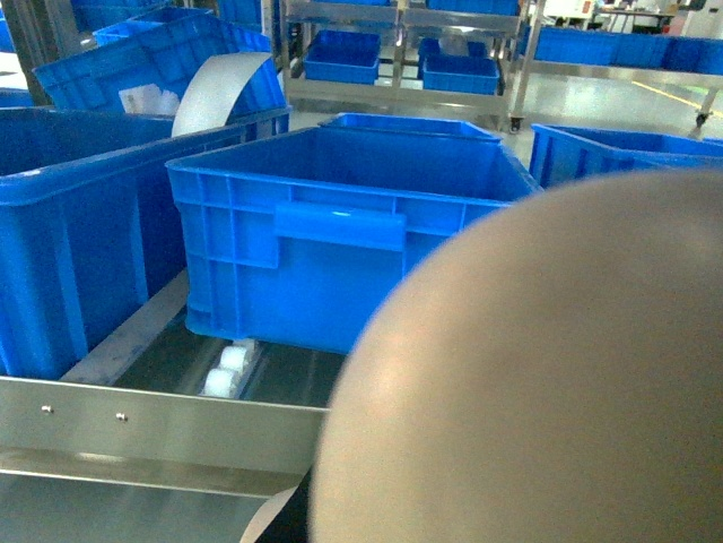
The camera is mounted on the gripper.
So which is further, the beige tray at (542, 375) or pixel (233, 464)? That would be pixel (233, 464).
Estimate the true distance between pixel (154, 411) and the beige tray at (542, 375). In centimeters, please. I get 36.0cm.
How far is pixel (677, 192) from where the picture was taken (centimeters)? Close to 6.8cm.
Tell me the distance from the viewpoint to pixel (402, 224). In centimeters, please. That's 34.2cm.
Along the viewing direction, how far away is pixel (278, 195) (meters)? That's 0.364m.
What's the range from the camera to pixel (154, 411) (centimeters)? It's roughly 34.7cm from the lens.
